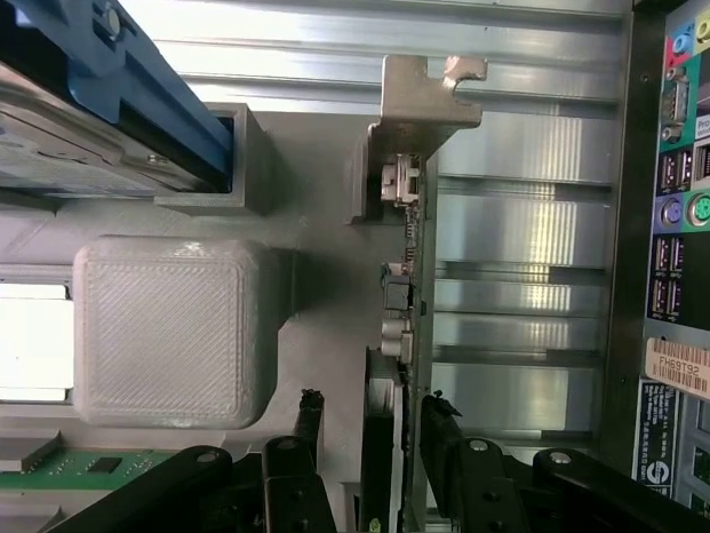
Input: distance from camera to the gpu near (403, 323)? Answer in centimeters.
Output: about 13 centimeters
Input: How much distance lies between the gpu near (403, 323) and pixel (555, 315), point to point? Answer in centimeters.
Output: about 12 centimeters
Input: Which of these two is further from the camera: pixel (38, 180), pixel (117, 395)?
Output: pixel (38, 180)
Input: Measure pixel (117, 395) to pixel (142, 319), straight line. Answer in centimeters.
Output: about 1 centimeter
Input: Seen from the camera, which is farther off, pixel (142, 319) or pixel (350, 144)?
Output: pixel (350, 144)
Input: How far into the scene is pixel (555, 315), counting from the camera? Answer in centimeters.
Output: about 21 centimeters
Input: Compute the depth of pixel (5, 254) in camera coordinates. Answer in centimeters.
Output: about 20 centimeters
